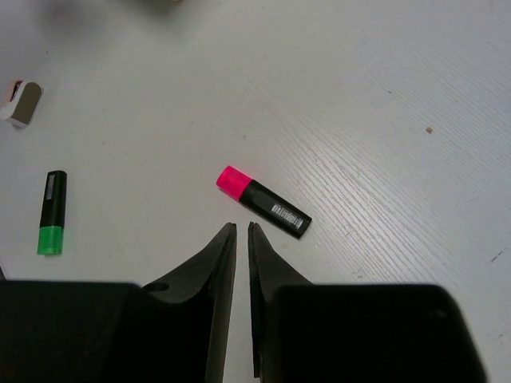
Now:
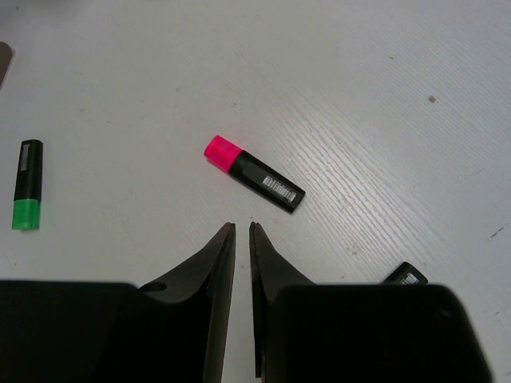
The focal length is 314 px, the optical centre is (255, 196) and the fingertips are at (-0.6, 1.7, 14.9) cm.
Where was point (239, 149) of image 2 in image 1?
[249, 179]
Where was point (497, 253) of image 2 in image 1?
[498, 276]
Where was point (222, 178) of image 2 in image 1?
[233, 206]
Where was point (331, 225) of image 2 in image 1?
[337, 250]
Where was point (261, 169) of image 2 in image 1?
[270, 197]
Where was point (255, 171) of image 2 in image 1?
[264, 200]
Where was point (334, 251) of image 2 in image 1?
[341, 275]
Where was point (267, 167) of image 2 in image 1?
[275, 195]
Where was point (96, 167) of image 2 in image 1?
[115, 196]
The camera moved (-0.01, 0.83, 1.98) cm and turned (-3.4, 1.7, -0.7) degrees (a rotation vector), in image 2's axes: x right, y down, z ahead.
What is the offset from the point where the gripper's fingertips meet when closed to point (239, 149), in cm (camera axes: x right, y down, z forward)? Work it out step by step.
Same point in image 1: (249, 179)
Lens distortion: small
Without the rotation = (249, 179) rotated by (3.4, -1.7, 0.7) degrees = (240, 160)
Shift in y = 160 - 149 = 11 px
Pixels from centre = 160 - 196 = -36 px
Depth = (focal length × move down - pixels from centre × move ahead) / shift = (314 × 0.83 - (-36) × 1.98) / 11 = (260.62 - (-71.28)) / 11 = 331.9 / 11 = 30.2 cm
Right of the camera = (x - centre x) × depth / focal length = (239 - 255) × 30.2 / 314 = -1.5 cm
Down from the camera = (y - centre y) × depth / focal length = (149 - 196) × 30.2 / 314 = -4.5 cm
From the fingertips = (right, down, depth) - fingertips = (-1.5, -4.5, 30.2) - (-0.6, 1.7, 14.9) = (-0.9, -6.2, 15.3) cm
Between the fingers? no
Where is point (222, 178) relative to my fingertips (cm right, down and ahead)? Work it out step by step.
Same point in image 1: (233, 206)
Lens distortion: small
Without the rotation = (233, 206) rotated by (3.4, -1.7, 0.7) degrees = (224, 187)
Shift in y = 187 - 178 = 9 px, too small to triangulate
Estimated depth ≈ 31.5 cm
Right of the camera = (x - centre x) × depth / focal length = (222 - 255) × 31.5 / 314 = -3.3 cm
Down from the camera = (y - centre y) × depth / focal length = (178 - 196) × 31.5 / 314 = -1.8 cm
From the fingertips = (right, down, depth) - fingertips = (-3.3, -1.8, 31.5) - (-0.6, 1.7, 14.9) = (-2.7, -3.5, 16.6) cm
Between the fingers? no
